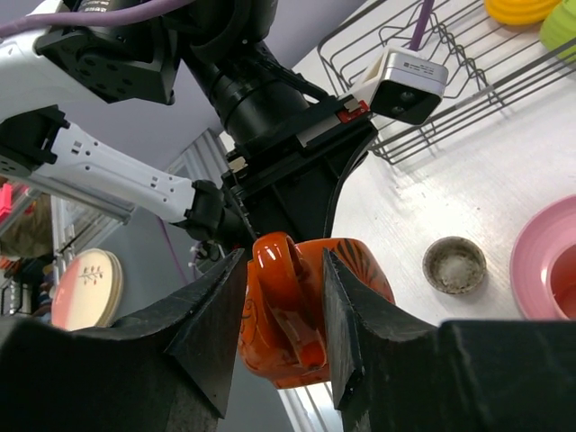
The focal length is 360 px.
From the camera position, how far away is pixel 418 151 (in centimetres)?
55.0

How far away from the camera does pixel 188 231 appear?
1.897ft

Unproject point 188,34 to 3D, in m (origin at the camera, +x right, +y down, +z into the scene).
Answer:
(-0.066, -0.111, 0.217)

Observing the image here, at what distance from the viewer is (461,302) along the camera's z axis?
446 mm

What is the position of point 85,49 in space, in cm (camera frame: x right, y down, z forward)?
(-13.1, -10.4, 22.0)

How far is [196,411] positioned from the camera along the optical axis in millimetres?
79

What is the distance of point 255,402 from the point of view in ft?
1.746

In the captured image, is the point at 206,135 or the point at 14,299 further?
the point at 14,299

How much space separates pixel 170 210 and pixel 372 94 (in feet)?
1.248

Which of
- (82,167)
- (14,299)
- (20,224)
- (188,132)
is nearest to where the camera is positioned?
(82,167)

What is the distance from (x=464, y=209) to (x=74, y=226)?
994mm

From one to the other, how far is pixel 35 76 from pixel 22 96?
0.044 m

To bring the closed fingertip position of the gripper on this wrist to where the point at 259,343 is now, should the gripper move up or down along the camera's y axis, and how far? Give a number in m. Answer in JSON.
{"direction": "down", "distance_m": 0.036}

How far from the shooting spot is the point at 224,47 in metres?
0.215

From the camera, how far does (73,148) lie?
426 millimetres

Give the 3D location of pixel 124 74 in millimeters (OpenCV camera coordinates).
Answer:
(-110, -91, 228)

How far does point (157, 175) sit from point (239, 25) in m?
0.356

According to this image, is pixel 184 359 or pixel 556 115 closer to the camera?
pixel 184 359

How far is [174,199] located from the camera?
0.522 meters

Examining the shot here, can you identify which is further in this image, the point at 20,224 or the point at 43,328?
the point at 20,224

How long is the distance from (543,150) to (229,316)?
1.665ft

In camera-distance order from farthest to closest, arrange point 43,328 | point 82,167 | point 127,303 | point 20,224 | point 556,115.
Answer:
point 20,224 > point 127,303 > point 556,115 > point 82,167 > point 43,328

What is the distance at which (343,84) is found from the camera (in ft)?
2.198

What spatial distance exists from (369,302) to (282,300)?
55mm

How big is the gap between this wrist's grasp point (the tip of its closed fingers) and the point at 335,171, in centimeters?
9.3

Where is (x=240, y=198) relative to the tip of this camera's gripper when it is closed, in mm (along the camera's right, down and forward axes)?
(-27, -28, 64)

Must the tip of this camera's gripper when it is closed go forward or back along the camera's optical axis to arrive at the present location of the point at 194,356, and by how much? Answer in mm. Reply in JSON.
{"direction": "back", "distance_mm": 73}
